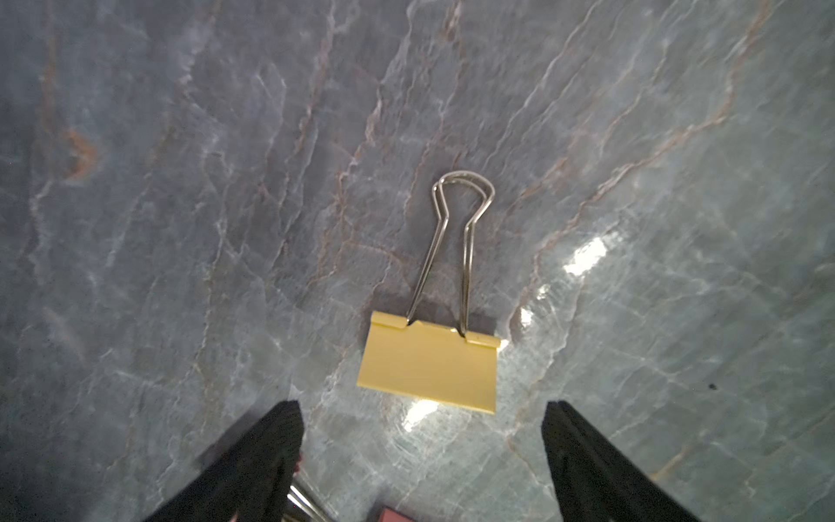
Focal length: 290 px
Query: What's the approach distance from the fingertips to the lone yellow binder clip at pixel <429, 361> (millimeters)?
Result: 18 millimeters
